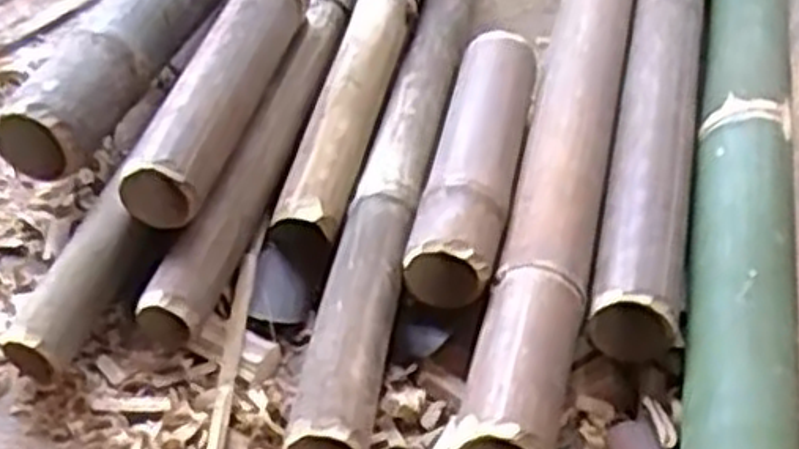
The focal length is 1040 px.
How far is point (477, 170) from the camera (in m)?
0.715
